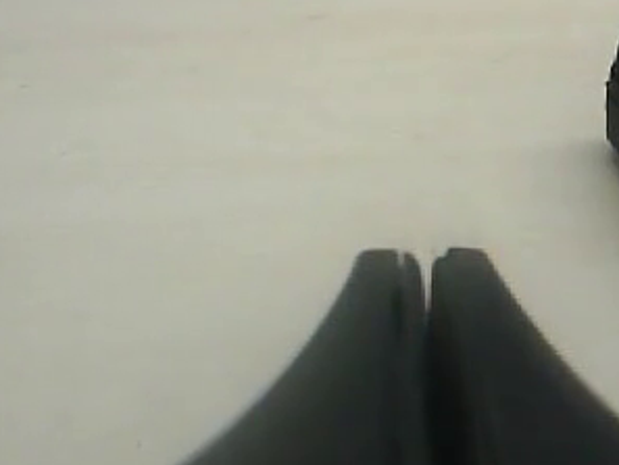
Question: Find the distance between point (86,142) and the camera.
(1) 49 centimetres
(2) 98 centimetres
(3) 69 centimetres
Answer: (1) 49 centimetres

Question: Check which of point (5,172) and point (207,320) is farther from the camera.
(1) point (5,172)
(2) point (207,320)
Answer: (1) point (5,172)

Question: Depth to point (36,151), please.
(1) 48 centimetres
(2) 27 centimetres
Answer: (1) 48 centimetres

